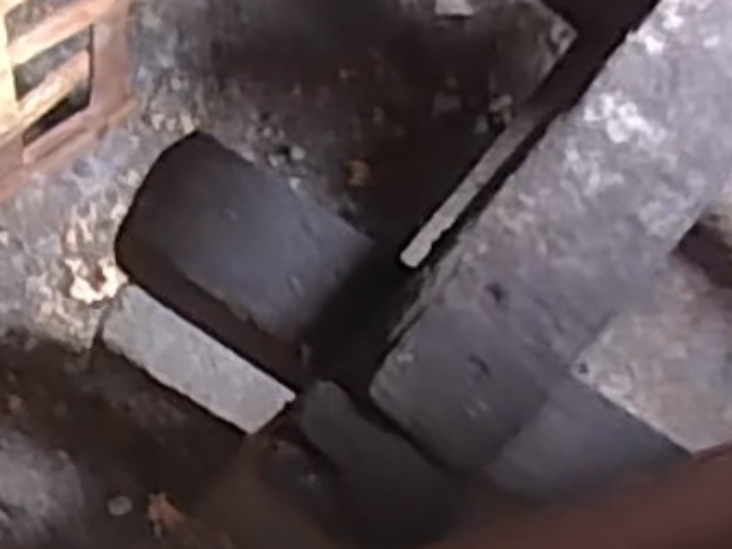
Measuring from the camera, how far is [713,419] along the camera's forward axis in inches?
32.68

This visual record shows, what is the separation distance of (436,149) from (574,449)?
44.2 cm

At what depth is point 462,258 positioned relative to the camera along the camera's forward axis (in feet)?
1.408

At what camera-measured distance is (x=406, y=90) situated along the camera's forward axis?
905 mm

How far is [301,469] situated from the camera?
405mm

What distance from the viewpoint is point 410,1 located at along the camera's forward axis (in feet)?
3.080

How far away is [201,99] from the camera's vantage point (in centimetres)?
87.2

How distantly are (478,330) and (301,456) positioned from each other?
6.8 centimetres

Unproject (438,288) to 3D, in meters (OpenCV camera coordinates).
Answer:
(0.021, 0.005, 0.427)

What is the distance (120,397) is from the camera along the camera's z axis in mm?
785

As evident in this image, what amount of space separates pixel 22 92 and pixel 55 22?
5.3 cm

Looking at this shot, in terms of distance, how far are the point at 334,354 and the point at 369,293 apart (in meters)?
0.026

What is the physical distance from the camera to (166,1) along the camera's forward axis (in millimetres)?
913

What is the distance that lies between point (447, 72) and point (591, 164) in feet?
1.585

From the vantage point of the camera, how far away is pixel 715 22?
1.503 ft

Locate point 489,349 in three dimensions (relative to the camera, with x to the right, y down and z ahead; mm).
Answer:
(36, 24, 428)

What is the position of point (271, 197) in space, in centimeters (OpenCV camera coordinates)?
(-3.2, -2.5, 44.9)
